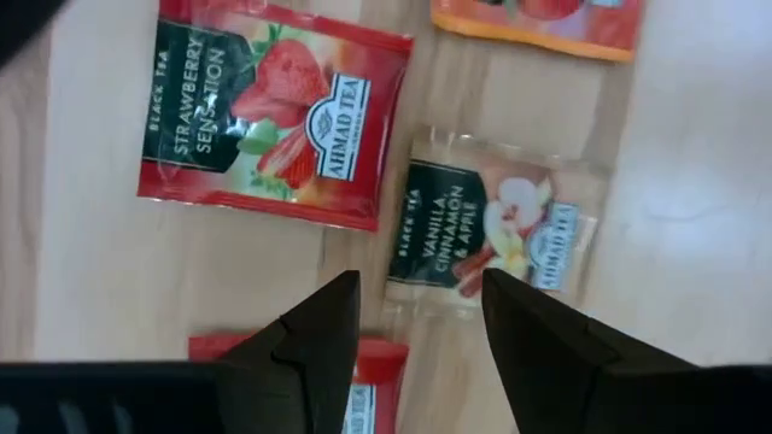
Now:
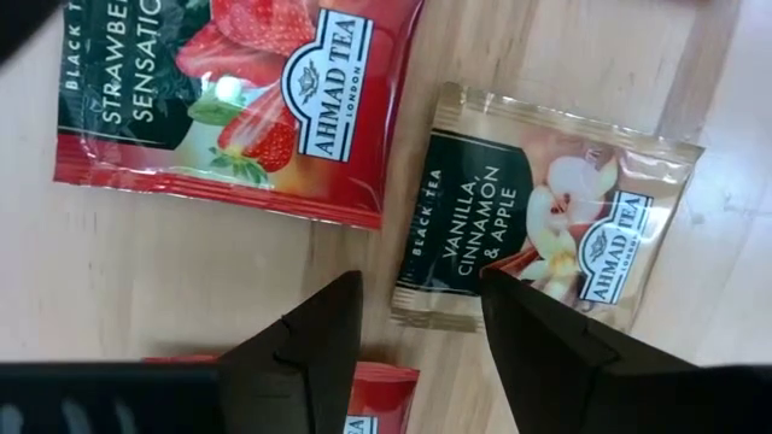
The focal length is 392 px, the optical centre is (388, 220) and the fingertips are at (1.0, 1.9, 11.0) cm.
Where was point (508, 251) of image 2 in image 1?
[473, 251]
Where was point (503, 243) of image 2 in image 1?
[469, 245]
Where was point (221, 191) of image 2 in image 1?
[257, 203]
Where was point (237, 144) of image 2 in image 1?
[271, 168]
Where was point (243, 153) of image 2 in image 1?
[275, 175]
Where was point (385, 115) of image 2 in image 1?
[380, 147]
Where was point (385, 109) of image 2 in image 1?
[380, 142]
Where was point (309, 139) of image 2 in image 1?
[324, 164]
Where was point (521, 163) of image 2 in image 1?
[478, 183]
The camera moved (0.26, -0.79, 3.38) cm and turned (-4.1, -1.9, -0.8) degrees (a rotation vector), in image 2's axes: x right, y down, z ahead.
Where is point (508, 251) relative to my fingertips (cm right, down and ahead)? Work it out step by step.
Same point in image 1: (473, 251)
Lens distortion: small
With the camera's turn undone = (473, 251) rotated by (4.1, 1.9, 0.8) degrees = (486, 224)
Disparity in y = 224 − 251 = -27 px
Pixels from centre = 224 − 220 = 4 px
Depth = (focal length × move down − pixels from centre × move ahead) ÷ disparity = (392 × (-0.79) − 4 × 3.38) ÷ (-27) = (-309.68 − 13.52) ÷ (-27) = -323.2 ÷ (-27) = 12.0 cm
Right of the camera = (x − centre x) × depth ÷ focal length = (508 − 388) × 12.0 ÷ 392 = 3.7 cm
Down from the camera = (y − centre y) × depth ÷ focal length = (251 − 220) × 12.0 ÷ 392 = 0.9 cm
Offset = (right, down, depth) − fingertips = (3.7, 0.9, 12.0) − (1.0, 1.9, 11.0) = (2.7, -1.0, 1.0) cm
Between the fingers? maybe
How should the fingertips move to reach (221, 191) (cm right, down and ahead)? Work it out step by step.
Same point in image 1: (257, 203)
Lens distortion: small
With the camera's turn undone = (257, 203) rotated by (4.1, 1.9, 0.8) degrees = (271, 173)
Disparity in x = 271 − 221 = 50 px
Pixels from centre = 271 − 388 = -117 px
Depth = (focal length × move right − pixels from centre × move ahead) ÷ disparity = (392 × 0.26 − (-117) × 3.38) ÷ 50 = (101.92 − (-395.46)) ÷ 50 = 497.38 ÷ 50 = 9.9 cm
Right of the camera = (x − centre x) × depth ÷ focal length = (221 − 388) × 9.9 ÷ 392 = -4.2 cm
Down from the camera = (y − centre y) × depth ÷ focal length = (191 − 220) × 9.9 ÷ 392 = -0.7 cm
Offset = (right, down, depth) − fingertips = (-4.2, -0.7, 9.9) − (1.0, 1.9, 11.0) = (-5.2, -2.6, -1.1) cm
Between the fingers? no
